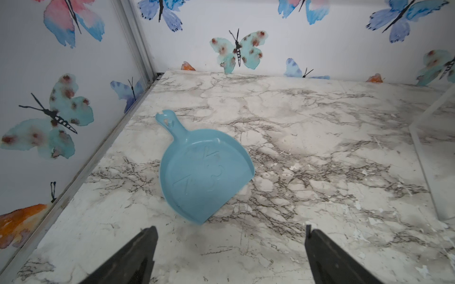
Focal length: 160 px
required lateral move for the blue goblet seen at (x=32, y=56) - not in frame
blue dish position in the image - (x=204, y=171)
